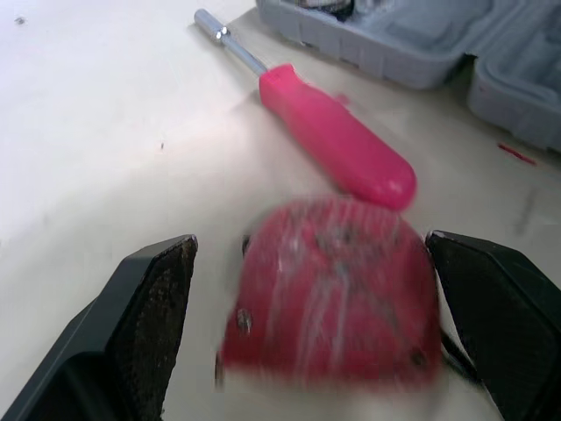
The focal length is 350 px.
Operator: Is the pink tape measure at 337,289 further back in the scene than pixel 234,190? Reply YES or NO.
Robot: NO
Operator: Is pixel 223,203 further back in the scene than pixel 335,324? Reply YES or NO.
Robot: YES
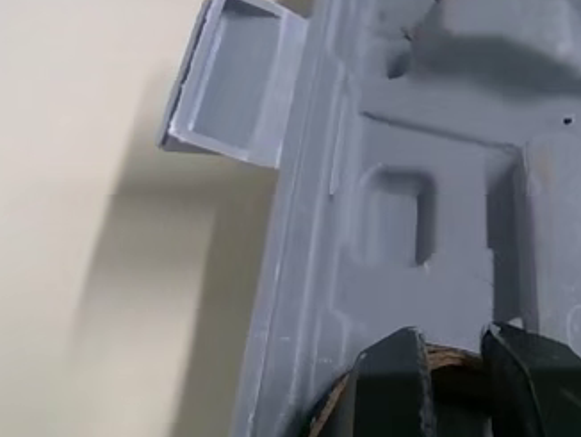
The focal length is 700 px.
Operator: Is the brownish tape roll at 453,368 further back in the scene than pixel 537,161? Reply YES or NO.
Robot: NO
Operator: Is pixel 473,289 further back in the scene than pixel 45,257? Reply YES or NO.
Robot: NO
